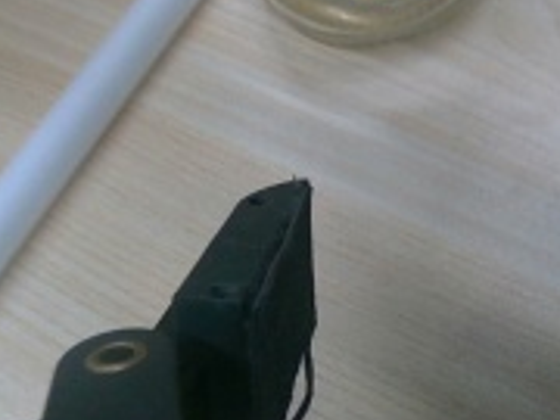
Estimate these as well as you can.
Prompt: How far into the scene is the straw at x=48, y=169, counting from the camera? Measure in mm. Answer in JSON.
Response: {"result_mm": 160}

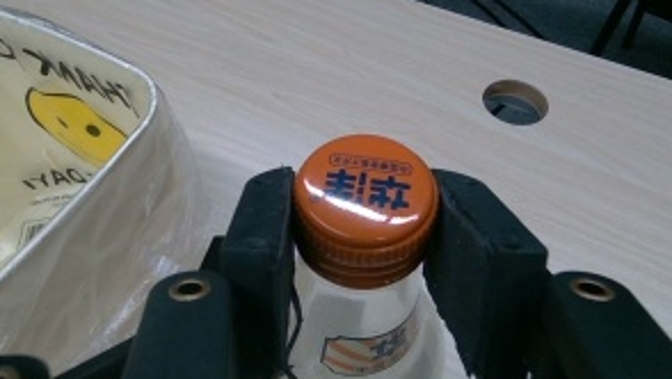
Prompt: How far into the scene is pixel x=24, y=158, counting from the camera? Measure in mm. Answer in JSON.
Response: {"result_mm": 310}

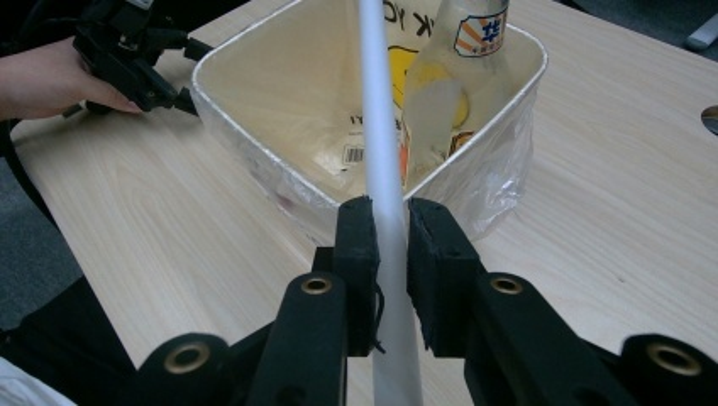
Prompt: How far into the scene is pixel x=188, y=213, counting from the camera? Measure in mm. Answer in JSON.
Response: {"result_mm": 331}

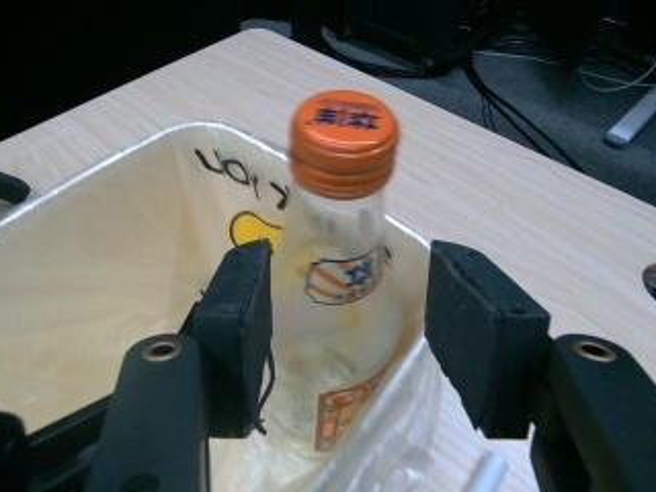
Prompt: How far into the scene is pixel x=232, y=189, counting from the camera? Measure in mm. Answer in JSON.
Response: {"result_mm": 240}

